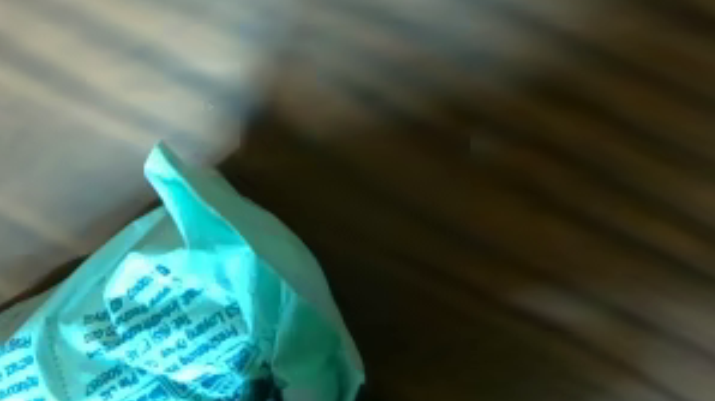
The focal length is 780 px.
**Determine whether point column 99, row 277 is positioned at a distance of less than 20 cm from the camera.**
Yep.

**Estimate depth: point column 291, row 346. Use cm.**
9.1 cm.

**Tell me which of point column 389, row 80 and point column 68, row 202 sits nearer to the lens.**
Point column 389, row 80.

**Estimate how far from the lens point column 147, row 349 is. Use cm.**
10.6 cm.

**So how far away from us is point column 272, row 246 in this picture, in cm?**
9.8 cm.

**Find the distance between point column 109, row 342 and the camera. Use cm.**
10.8 cm.

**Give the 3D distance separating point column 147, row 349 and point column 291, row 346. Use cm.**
2.6 cm.

